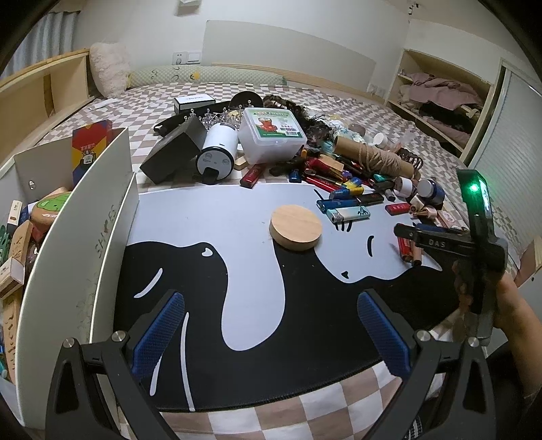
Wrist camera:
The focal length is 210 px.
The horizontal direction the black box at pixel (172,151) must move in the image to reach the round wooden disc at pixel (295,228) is right.
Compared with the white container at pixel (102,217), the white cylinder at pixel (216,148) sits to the right in the photo.
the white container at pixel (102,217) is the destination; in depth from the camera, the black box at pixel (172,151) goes closer
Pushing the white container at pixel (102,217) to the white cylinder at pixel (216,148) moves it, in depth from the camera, farther
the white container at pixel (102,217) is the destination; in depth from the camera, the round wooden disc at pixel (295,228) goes closer
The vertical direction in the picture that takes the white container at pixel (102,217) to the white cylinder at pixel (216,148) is up.
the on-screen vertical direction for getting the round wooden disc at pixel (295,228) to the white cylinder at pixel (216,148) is up
